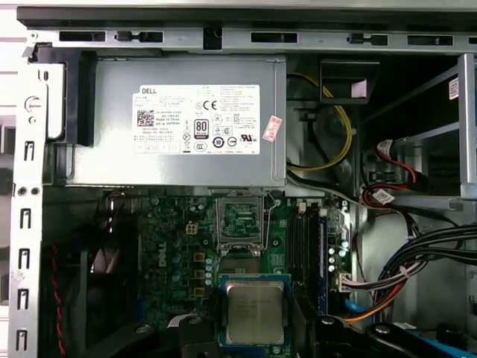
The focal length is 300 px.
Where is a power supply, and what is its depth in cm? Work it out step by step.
Position in the image: (179, 124)
Edge pixels: (94, 119), (283, 121)
Apparent span = √((283 - 94)² + (121 - 119)²) = 189 px
Real span ≈ 11.5 cm
Distance = focal length × real span / apparent span = 300 × 11.5 / 189 = 18.3 cm
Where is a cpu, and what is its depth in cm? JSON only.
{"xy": [256, 312], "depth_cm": 14.9}
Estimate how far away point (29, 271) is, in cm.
16.1
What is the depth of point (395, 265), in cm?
26.6
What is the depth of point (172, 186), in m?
0.182
